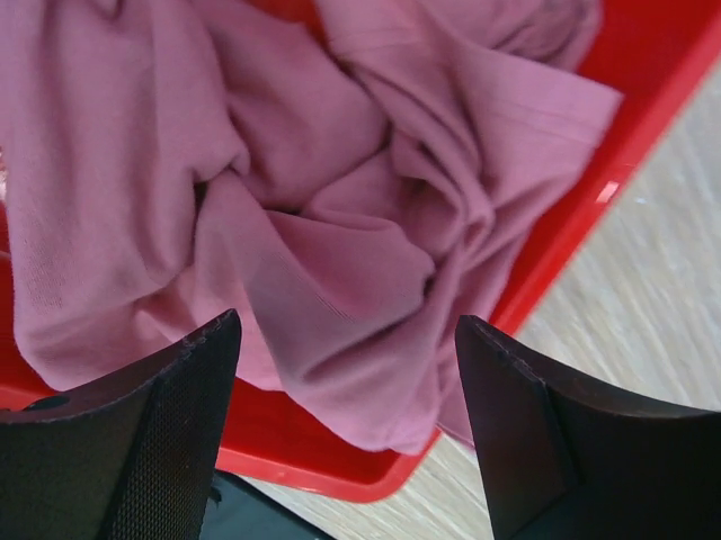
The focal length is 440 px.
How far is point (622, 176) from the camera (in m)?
0.169
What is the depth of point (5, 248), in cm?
20.2
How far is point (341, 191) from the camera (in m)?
0.184
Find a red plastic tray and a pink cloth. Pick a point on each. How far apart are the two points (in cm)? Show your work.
Red plastic tray: at (657, 47), depth ≈ 16.8 cm
Pink cloth: at (376, 173), depth ≈ 18.7 cm
Offset across the image ≈ 11.6 cm
Depth offset = 18.7 − 16.8 = 1.9 cm
Total distance = √(offset across the image² + depth offset²) = √(11.6² + 1.9²) = 11.8 cm
